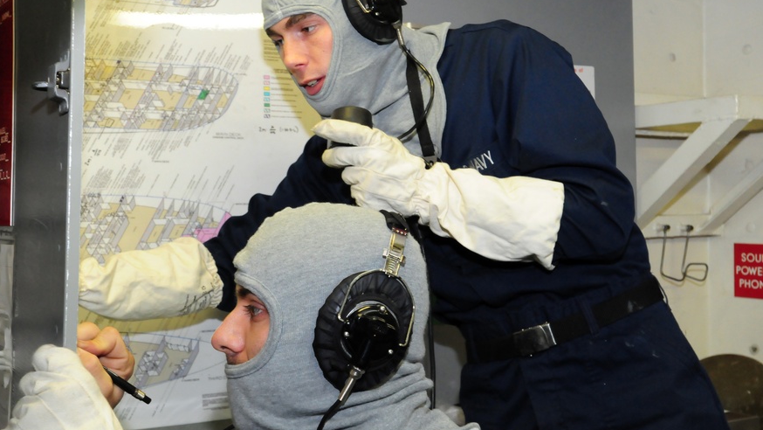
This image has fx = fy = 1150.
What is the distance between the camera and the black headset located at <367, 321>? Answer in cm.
126 cm
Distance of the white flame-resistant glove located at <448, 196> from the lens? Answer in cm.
147 cm
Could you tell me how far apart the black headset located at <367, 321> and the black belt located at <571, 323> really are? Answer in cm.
43 cm
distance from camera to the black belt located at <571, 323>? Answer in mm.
1573 mm
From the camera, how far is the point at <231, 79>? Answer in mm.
1861 mm
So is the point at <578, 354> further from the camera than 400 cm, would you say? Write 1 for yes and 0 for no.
0
